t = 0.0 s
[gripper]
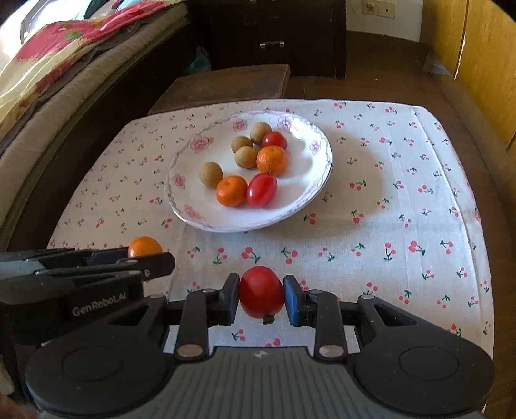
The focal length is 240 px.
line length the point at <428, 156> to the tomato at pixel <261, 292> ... 0.270 m
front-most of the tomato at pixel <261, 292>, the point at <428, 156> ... the tomato at pixel <261, 292>
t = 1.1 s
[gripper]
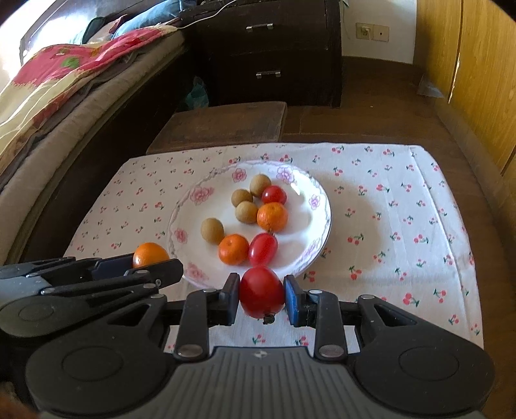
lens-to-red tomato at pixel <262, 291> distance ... 0.128 m
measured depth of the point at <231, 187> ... 0.318 m
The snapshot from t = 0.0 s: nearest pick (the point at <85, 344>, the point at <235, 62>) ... the point at <85, 344>
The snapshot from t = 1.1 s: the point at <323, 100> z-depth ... 0.840 m
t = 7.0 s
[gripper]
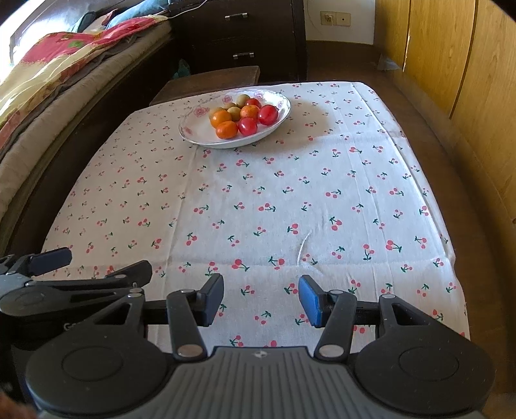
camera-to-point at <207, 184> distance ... 0.309 m
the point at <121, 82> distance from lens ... 0.509 m
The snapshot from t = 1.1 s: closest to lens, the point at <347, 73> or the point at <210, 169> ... the point at <210, 169>
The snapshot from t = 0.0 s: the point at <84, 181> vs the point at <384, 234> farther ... the point at <84, 181>
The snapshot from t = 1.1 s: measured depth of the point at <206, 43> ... 0.683 m
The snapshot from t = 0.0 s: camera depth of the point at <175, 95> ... 0.434 m
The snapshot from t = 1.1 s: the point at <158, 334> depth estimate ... 0.070 m
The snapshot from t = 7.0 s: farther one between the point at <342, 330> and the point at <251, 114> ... the point at <251, 114>
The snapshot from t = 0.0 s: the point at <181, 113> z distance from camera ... 0.388 m
